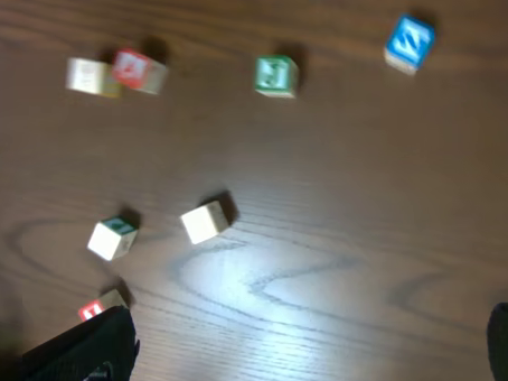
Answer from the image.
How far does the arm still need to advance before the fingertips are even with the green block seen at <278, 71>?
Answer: About 25.8 centimetres.
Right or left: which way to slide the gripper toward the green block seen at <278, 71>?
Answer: Left.
